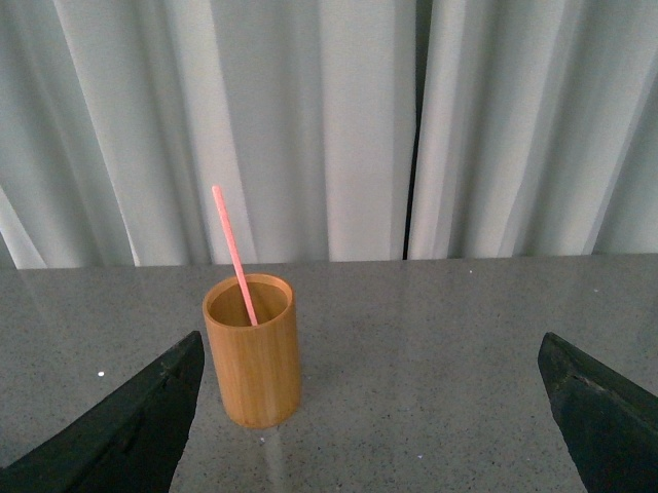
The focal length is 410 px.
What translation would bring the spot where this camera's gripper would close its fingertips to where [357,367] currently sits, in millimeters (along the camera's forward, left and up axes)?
(369, -24, -110)

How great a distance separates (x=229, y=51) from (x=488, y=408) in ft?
1.63

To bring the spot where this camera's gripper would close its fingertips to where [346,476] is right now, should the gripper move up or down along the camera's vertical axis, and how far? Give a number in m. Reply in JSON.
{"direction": "down", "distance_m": 0.175}

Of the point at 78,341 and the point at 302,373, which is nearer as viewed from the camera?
the point at 302,373

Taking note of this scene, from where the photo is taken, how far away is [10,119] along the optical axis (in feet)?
1.78

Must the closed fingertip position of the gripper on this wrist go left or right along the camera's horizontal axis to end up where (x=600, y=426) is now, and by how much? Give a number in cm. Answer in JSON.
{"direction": "right", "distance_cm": 4.5}

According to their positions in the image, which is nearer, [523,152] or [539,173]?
[523,152]

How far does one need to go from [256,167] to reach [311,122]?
10.1cm

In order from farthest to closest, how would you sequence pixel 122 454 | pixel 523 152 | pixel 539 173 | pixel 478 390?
1. pixel 539 173
2. pixel 523 152
3. pixel 478 390
4. pixel 122 454

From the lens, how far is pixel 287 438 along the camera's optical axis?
39.0 cm

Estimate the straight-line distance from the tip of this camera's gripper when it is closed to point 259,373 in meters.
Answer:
0.28

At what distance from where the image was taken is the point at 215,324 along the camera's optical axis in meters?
0.34

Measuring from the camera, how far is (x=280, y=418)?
1.310ft

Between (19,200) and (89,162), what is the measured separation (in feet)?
0.36

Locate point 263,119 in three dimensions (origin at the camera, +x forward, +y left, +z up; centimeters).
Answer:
(55.2, 8.9, 17.8)

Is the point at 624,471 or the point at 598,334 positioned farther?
the point at 598,334

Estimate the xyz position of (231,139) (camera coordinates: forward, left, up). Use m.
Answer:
(0.545, 0.131, 0.150)

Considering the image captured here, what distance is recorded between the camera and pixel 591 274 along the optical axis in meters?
0.63

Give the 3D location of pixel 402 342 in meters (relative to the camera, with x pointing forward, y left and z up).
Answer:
(0.504, -0.090, -0.112)

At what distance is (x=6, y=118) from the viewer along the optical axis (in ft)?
1.76

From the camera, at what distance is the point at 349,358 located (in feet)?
1.58

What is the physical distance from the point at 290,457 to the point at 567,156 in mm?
591

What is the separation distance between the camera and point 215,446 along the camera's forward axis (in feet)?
1.26

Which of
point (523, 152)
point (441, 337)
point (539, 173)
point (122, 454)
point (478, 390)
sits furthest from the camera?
point (539, 173)

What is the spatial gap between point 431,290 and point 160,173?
16.93 inches

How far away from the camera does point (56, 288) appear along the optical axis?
610 millimetres

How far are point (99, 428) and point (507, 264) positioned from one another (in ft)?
2.21
